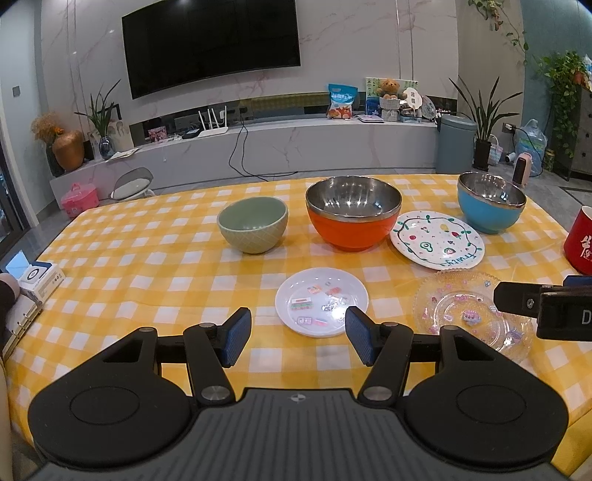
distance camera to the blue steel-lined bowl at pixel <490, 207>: 328 millimeters.
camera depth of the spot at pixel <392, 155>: 1660 millimeters.
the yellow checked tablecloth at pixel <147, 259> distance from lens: 389 millimeters.
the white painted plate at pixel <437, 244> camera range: 355 millimeters.
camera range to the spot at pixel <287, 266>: 354 millimeters.
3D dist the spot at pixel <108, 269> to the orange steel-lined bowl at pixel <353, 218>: 381 millimeters.
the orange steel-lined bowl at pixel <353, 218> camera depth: 307 millimeters.
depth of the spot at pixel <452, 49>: 1385 millimeters.
